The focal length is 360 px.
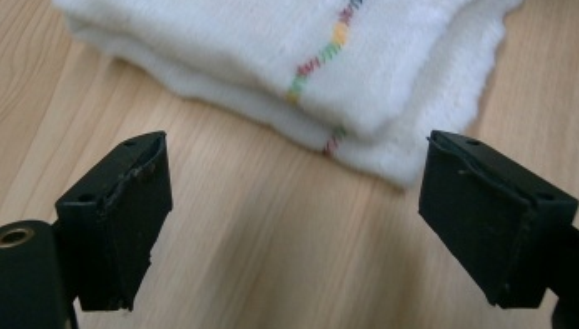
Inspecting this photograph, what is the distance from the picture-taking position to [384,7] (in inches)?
4.93

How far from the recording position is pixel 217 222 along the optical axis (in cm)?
12.2

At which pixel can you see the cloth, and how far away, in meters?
(319, 55), 0.117 meters

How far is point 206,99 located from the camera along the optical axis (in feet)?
0.456

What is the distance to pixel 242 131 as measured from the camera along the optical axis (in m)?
0.136

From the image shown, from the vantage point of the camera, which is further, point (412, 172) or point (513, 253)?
point (412, 172)

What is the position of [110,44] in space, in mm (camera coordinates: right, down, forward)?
(-70, -47, 139)

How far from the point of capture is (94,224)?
64mm

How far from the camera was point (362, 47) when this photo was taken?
0.120 metres

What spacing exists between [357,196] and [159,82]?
0.092m

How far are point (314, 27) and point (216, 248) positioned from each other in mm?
80

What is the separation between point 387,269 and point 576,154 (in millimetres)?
75

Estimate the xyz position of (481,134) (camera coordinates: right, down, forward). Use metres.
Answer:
(0.067, -0.010, 0.129)

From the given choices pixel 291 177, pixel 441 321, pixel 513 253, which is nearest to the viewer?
pixel 513 253

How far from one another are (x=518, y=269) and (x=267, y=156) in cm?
8.3

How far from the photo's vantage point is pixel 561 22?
14.5cm

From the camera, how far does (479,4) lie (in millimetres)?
141
